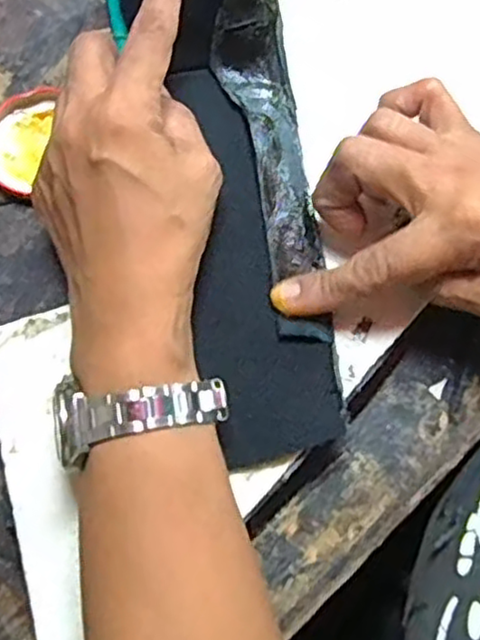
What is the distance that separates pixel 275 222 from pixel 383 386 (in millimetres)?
88

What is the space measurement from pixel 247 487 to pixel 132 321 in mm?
84

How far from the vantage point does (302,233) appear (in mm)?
304

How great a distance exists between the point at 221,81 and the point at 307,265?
0.10 m

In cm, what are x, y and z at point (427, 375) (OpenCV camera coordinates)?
(8.4, 2.3, 31.9)

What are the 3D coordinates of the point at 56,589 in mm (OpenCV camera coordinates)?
(-70, 99, 283)

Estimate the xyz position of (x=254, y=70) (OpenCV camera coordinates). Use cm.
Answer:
(0.7, -11.9, 31.2)

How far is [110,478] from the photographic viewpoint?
0.25m

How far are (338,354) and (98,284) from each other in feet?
0.35

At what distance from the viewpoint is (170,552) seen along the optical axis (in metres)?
0.24

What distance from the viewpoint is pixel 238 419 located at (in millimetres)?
287

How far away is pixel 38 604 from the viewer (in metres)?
0.28

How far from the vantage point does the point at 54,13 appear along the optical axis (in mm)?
362

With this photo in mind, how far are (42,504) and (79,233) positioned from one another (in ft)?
0.35

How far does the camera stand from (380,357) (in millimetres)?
300

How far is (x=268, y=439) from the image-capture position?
28.7cm

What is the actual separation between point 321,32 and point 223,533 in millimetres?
242

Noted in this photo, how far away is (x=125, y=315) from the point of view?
25.7cm
